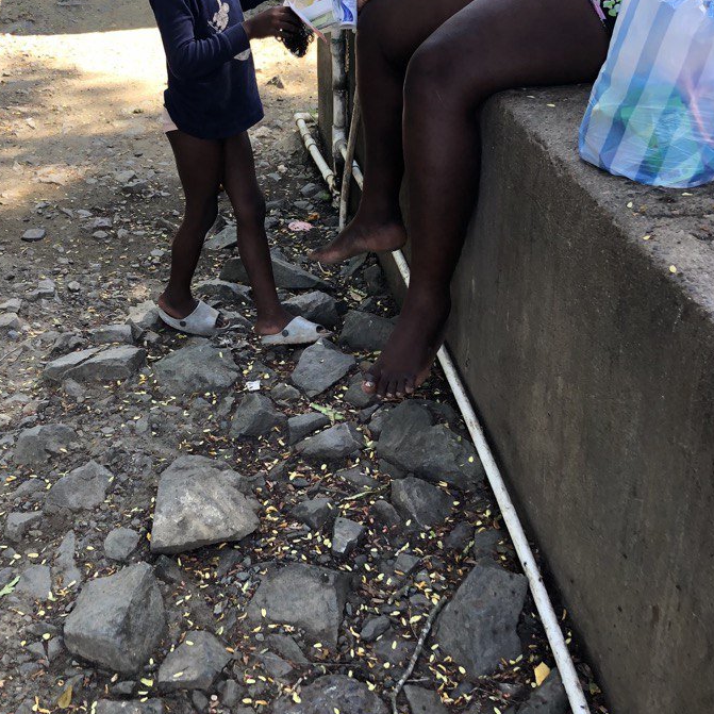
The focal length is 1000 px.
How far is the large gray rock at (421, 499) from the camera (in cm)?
227.5
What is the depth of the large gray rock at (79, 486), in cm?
243.2
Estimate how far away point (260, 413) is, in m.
2.623
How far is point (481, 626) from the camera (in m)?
1.965
